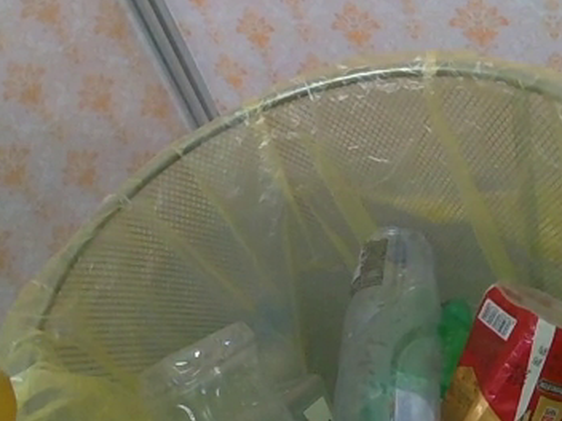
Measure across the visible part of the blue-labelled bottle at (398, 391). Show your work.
True size: about 5.2 cm
Opposite edges: (335, 390), (437, 392)
Size in the image = sqrt((437 - 335)^2 + (392 - 390)^2) = 102 px
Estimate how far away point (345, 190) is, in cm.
37.4
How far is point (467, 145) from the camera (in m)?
0.332
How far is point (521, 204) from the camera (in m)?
0.335
